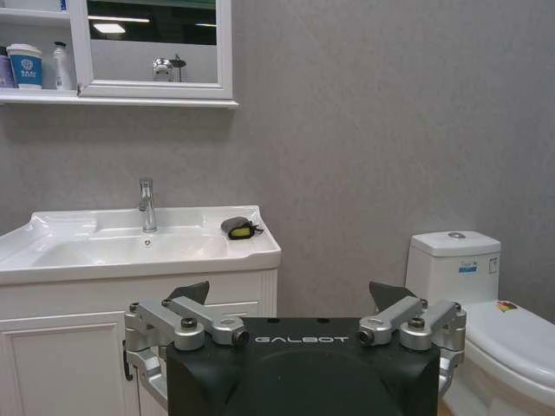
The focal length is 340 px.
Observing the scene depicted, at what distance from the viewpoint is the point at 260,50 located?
1233mm

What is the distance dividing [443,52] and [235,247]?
1.144m

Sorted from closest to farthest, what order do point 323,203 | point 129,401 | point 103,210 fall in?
point 129,401
point 103,210
point 323,203

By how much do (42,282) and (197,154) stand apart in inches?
25.88

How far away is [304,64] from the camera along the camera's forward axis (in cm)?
127.1

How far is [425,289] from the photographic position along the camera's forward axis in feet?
4.531

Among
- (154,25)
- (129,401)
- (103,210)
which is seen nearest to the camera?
(129,401)

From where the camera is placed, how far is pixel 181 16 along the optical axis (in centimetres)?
109.4

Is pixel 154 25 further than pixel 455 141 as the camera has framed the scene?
No

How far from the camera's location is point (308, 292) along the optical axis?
1.474 meters

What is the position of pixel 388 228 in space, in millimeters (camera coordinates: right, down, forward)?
(502, 77, 1474)

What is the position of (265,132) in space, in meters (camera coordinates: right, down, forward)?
(-0.027, -0.301, 1.299)

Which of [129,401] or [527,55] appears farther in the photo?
[527,55]

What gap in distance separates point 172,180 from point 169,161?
0.072 m

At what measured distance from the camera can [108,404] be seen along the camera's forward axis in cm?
92.5

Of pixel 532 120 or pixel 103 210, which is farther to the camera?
pixel 532 120

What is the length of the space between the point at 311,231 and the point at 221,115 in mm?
587

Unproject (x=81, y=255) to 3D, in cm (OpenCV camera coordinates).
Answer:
(-63.4, 14.7, 111.4)

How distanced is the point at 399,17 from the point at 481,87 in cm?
47.1

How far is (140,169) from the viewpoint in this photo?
4.083 feet

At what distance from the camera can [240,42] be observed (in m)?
1.215

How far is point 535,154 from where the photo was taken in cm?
152.6

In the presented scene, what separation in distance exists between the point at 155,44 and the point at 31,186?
66.4cm
